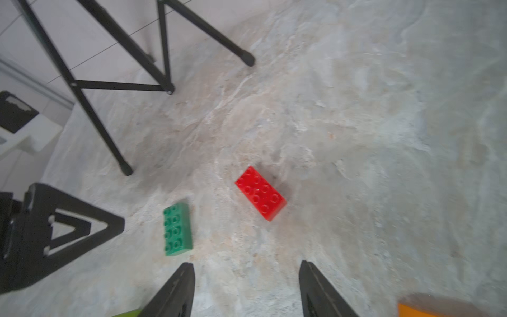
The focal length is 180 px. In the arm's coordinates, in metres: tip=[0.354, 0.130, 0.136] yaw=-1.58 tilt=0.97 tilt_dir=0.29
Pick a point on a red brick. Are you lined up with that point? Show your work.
Red brick: at (261, 193)
Spot straight below the gripper: (290, 263)
Offset right in the picture ≈ -0.024 m
Offset up in the picture ≈ 0.072 m
Picture right, in the arm's axes = (cos(yaw), sin(yaw)) = (cos(-1.58), sin(-1.58)) = (-0.009, -1.000)
Picture up, in the arm's axes = (-sin(yaw), cos(yaw)) = (1.000, -0.009)
Move = offset right × picture right + offset up × picture up = -0.024 × (-0.009, -1.000) + 0.072 × (1.000, -0.009) = (0.072, 0.023) m
Target = tip + move = (0.354, 0.130) + (0.072, 0.023) = (0.426, 0.153) m
Length of the move = √(0.072² + 0.023²) = 0.076 m
Lined up (within 0.02 m)? 0.076 ≥ 0.02, so no
